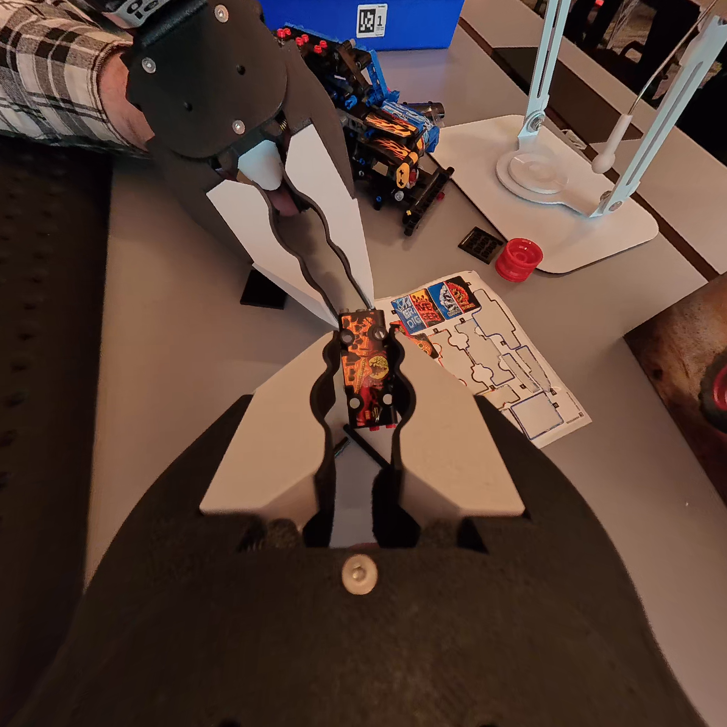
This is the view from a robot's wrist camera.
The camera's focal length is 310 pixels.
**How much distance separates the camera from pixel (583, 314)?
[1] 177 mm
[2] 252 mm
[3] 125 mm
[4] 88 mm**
[2]

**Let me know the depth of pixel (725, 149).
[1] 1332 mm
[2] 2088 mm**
[1]

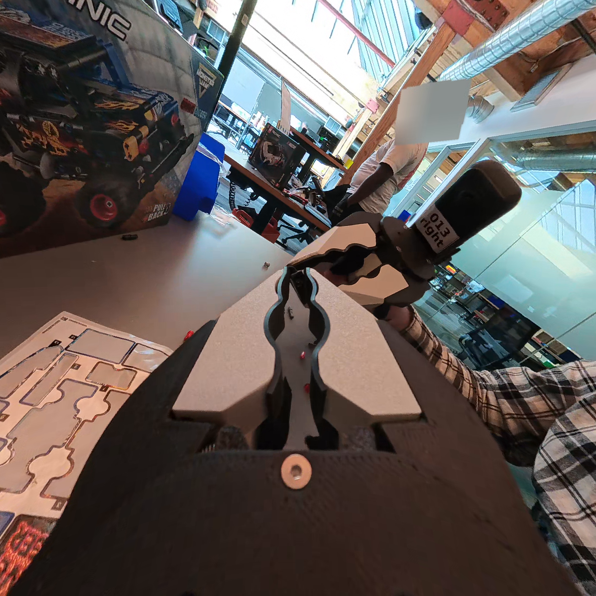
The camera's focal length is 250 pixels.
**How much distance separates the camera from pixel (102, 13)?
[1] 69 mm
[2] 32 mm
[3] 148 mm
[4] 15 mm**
[3]

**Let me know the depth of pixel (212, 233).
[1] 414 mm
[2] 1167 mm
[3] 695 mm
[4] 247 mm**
[1]

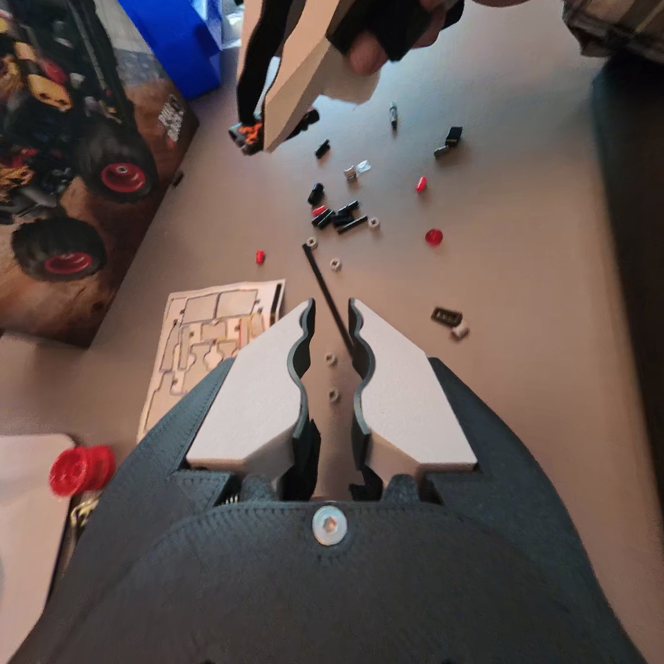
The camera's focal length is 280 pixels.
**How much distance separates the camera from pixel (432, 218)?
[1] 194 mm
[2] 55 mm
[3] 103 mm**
[1]

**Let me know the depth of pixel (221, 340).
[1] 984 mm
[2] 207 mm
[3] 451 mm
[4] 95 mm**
[2]

